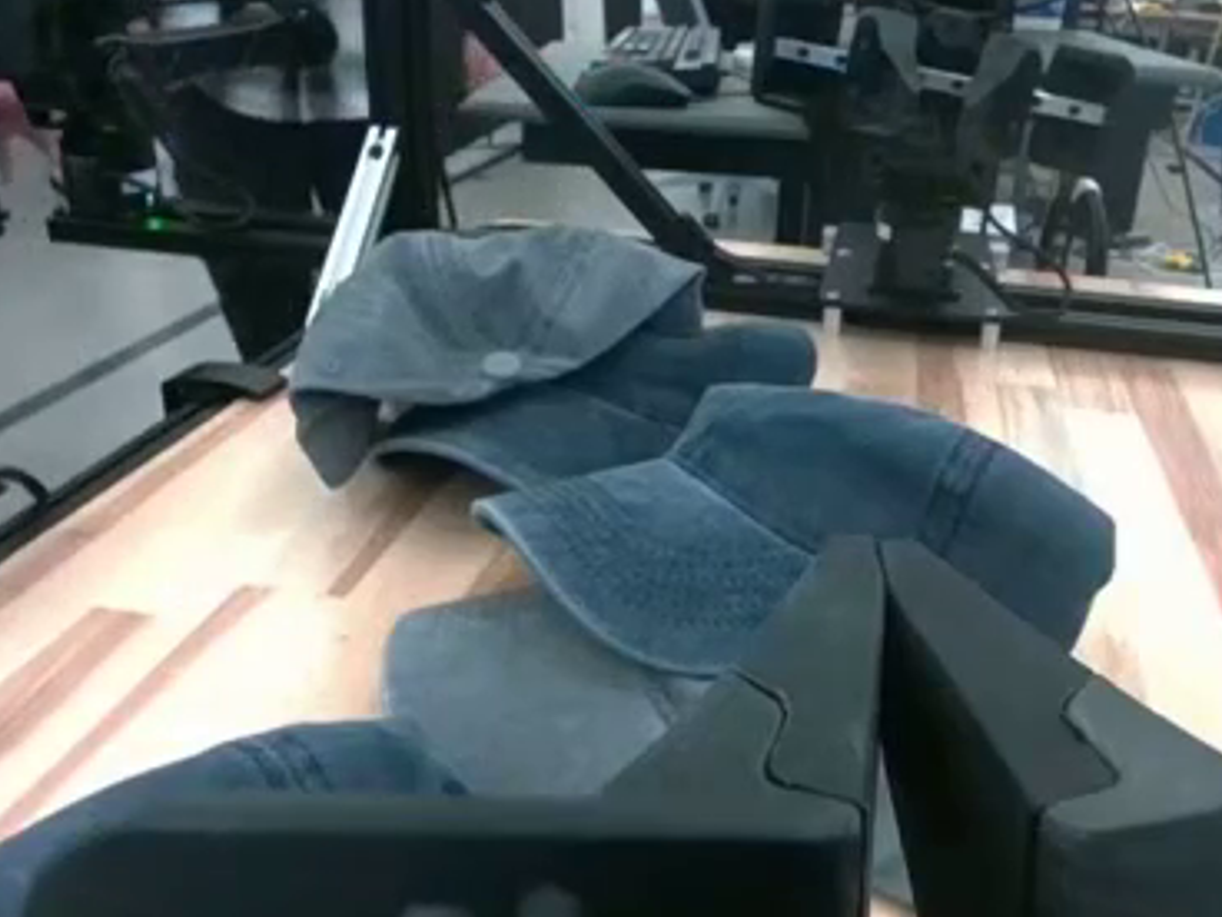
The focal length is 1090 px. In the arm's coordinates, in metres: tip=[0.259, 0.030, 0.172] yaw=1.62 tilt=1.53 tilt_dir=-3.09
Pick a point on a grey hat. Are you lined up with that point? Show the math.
Grey hat: at (542, 712)
Where the gripper would land, going straight down: below the image
Gap right in the image: about -0.063 m
Gap up in the image: about 0.166 m
Image right, in the arm's axes = (cos(yaw), sin(yaw)) = (cos(1.62), sin(1.62)) = (-0.049, 0.999)
Image up, in the arm's axes = (-sin(yaw), cos(yaw)) = (-0.999, -0.049)
Move = gap right * image right + gap up * image up = -0.063 * (-0.049, 0.999) + 0.166 * (-0.999, -0.049) = (-0.163, -0.071) m
Goal = tip + move = (0.259, 0.030) + (-0.163, -0.071) = (0.096, -0.041) m
Distance to move = sqrt((-0.163)^2 + (-0.071)^2) = 0.178 m
Lined up (within 0.02 m)? 0.178 >= 0.02, so no
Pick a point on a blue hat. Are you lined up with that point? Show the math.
Blue hat: at (579, 426)
Where the gripper would land, going straight down: below the image
Gap right in the image: about -0.086 m
Gap up in the image: about 0.372 m
Image right, in the arm's axes = (cos(yaw), sin(yaw)) = (cos(1.62), sin(1.62)) = (-0.049, 0.999)
Image up, in the arm's axes = (-sin(yaw), cos(yaw)) = (-0.999, -0.049)
Move = gap right * image right + gap up * image up = -0.086 * (-0.049, 0.999) + 0.372 * (-0.999, -0.049) = (-0.367, -0.104) m
Goal = tip + move = (0.259, 0.030) + (-0.367, -0.104) = (-0.108, -0.074) m
Distance to move = sqrt((-0.367)^2 + (-0.104)^2) = 0.381 m
Lined up (within 0.02 m)? 0.381 >= 0.02, so no
